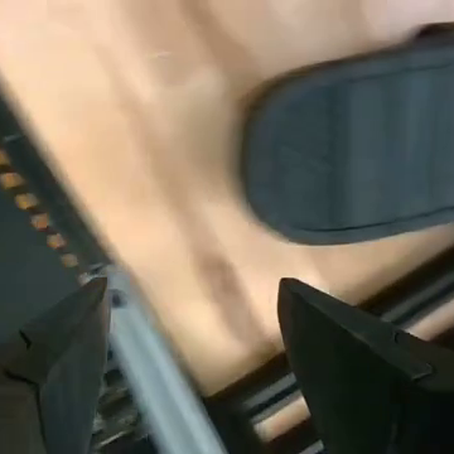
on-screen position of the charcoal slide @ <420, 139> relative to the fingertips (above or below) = above
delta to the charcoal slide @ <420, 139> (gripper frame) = right 3.9 in; up 1.2 in; forward 3.2 in
